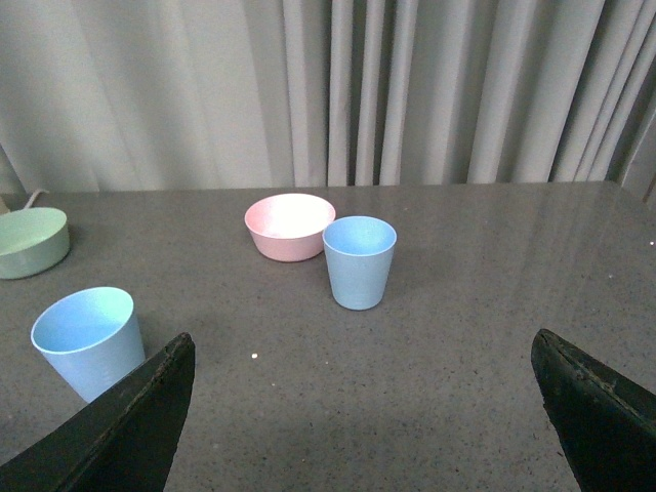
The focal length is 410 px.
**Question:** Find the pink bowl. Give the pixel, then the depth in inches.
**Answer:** (x=290, y=226), 23.5 inches

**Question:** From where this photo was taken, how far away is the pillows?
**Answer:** I'd need a view that shows the pillows, and this one doesn't.

